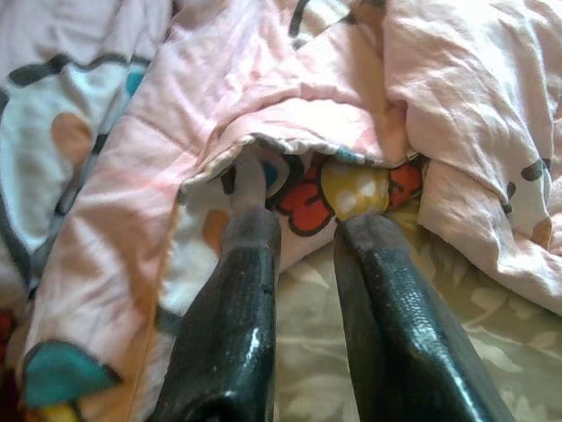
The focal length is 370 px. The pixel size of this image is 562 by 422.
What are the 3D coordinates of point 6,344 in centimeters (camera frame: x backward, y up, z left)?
(-21.4, -7.9, 16.2)

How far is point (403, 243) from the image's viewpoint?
78 mm

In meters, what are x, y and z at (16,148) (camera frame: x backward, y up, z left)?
(-0.216, 0.038, 0.158)

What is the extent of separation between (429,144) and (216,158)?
5.62 inches

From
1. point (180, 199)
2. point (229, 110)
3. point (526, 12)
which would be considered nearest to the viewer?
point (180, 199)

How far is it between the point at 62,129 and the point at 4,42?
2.65 inches

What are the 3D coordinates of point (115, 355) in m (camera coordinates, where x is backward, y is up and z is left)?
(-0.187, -0.075, 0.086)

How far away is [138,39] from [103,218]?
0.158m

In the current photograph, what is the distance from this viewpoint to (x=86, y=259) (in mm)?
207

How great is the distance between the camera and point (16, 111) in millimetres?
221

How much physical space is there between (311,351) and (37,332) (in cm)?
15.6

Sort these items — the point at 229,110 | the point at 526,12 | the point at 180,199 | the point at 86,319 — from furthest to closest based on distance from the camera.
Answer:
the point at 526,12 → the point at 229,110 → the point at 86,319 → the point at 180,199

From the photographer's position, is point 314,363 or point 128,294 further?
point 314,363

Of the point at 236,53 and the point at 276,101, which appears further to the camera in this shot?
the point at 236,53

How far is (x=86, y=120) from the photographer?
0.786 feet

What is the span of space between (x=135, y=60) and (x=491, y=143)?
0.263 metres

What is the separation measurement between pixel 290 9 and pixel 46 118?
0.262 meters

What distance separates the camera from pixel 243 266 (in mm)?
68

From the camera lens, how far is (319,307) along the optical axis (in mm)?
240

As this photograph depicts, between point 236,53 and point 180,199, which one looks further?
point 236,53

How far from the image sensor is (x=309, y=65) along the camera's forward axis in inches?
11.37

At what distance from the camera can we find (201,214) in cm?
18.6

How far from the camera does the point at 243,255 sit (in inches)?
2.82
